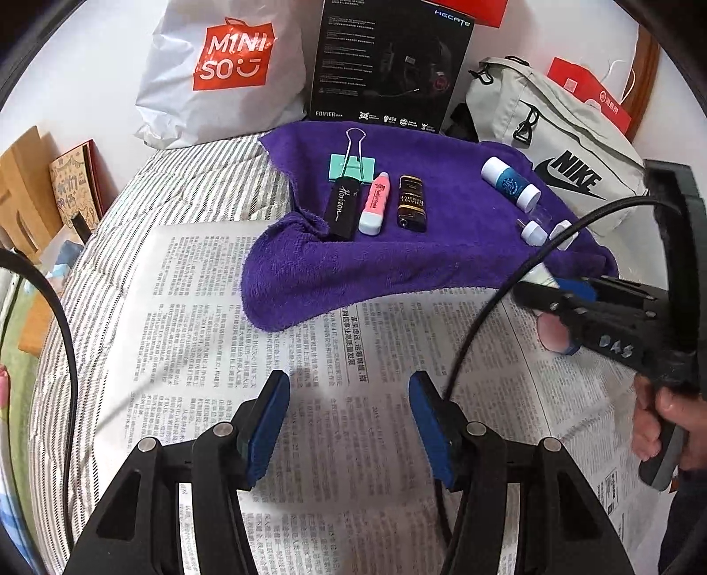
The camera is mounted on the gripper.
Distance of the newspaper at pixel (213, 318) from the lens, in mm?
around 144 mm
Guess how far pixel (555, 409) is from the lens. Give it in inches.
around 5.3 in
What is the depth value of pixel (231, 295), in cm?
around 15.4 cm
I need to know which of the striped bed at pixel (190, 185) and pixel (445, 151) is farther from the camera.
pixel (445, 151)
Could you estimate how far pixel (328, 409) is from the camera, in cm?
around 12.5 cm
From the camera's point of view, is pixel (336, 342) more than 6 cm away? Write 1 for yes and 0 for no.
1
